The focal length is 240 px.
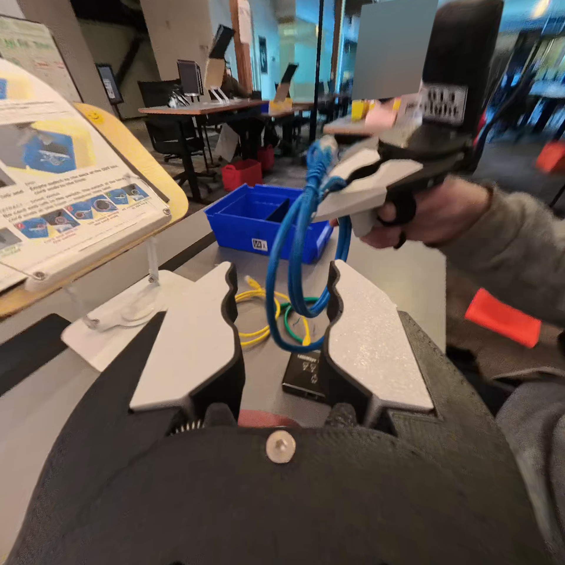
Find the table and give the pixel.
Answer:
(382, 276)

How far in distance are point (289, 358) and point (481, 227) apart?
298 millimetres

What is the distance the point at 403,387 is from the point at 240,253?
1.908ft

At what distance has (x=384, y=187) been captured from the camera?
18.2 cm

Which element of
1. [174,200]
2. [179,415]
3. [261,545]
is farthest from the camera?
[174,200]

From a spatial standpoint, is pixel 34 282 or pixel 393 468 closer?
pixel 393 468

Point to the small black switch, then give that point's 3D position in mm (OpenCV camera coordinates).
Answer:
(305, 375), at (31, 128, 327)

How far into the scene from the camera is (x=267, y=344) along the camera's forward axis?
1.315 ft

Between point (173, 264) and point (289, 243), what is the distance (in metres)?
0.29

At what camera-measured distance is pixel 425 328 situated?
41.4 centimetres

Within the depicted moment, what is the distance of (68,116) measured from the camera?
0.37m

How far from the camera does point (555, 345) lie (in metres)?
1.17

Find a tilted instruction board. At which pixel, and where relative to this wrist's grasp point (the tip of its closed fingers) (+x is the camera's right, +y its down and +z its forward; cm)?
(61, 184), offset (-31.1, -12.7, 19.0)

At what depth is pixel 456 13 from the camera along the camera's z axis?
0.510 feet

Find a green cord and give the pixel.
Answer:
(288, 322)

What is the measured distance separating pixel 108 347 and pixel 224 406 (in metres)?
0.45

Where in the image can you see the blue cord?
(271, 269)

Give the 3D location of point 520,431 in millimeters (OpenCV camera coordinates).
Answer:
(266, 167, 265)

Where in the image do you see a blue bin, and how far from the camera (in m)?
(244, 223), 0.551 m

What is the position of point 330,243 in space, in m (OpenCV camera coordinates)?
(0.129, -0.104, 0.637)

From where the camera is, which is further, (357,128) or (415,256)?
(357,128)

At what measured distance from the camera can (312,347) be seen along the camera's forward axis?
9.70 inches

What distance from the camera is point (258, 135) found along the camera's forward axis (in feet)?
10.75
